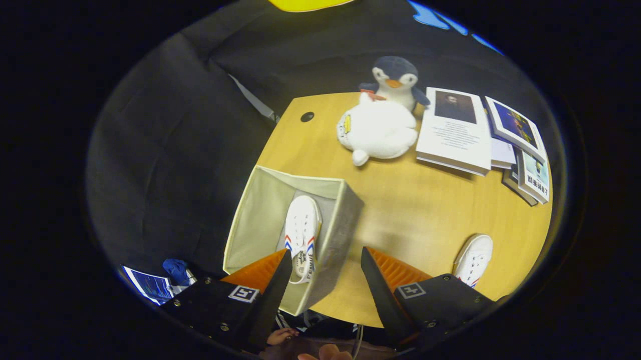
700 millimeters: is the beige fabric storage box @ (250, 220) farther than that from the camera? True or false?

false

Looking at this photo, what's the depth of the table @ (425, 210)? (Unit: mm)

308 millimeters

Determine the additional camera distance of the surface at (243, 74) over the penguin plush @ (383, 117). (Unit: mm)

290 millimeters

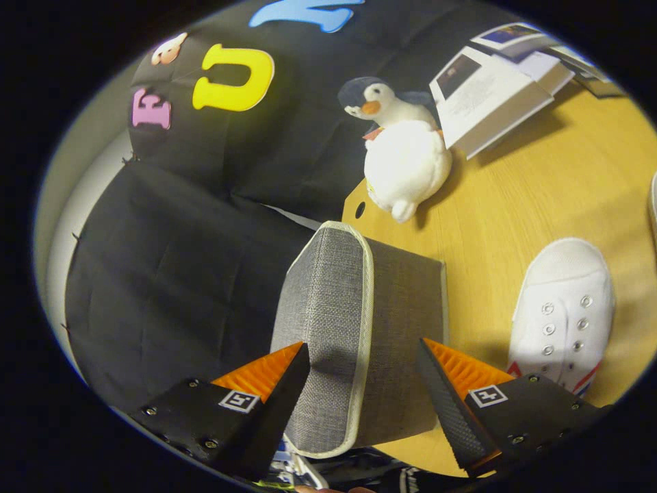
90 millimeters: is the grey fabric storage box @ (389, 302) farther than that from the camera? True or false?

true

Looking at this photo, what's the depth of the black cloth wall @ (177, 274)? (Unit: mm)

894 millimeters

